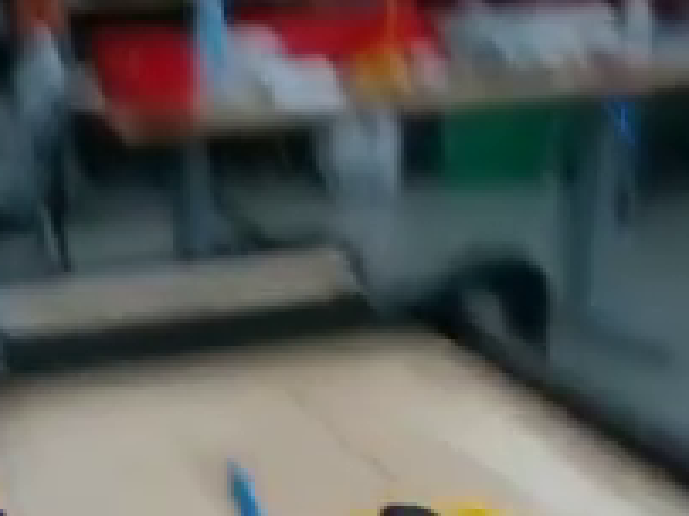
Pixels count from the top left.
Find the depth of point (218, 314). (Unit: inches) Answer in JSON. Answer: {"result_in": 28.7}
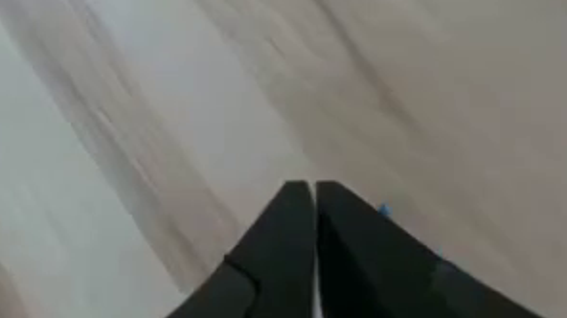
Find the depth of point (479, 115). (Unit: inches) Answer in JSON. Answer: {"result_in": 6.2}
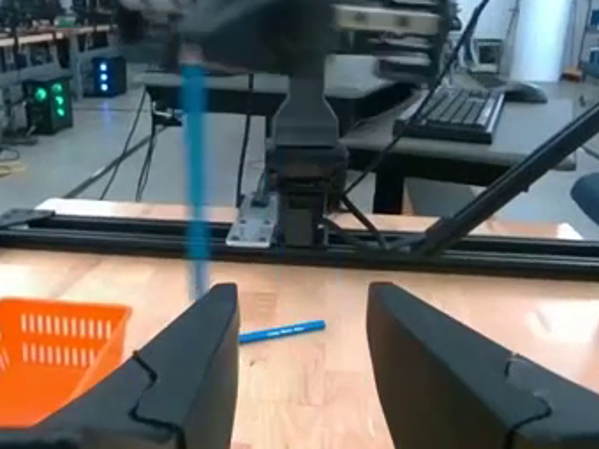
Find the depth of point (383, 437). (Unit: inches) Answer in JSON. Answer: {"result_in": 15.6}
